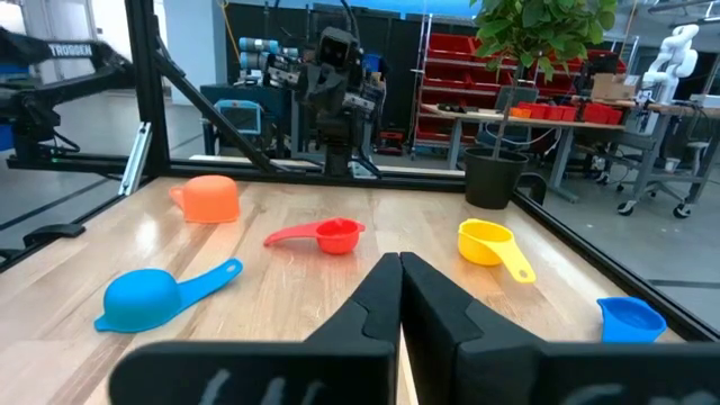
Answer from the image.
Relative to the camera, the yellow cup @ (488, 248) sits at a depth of 45 centimeters.
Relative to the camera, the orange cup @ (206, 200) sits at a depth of 52 centimeters.
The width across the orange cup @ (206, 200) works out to 7 centimeters.
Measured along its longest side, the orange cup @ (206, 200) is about 10 centimeters.
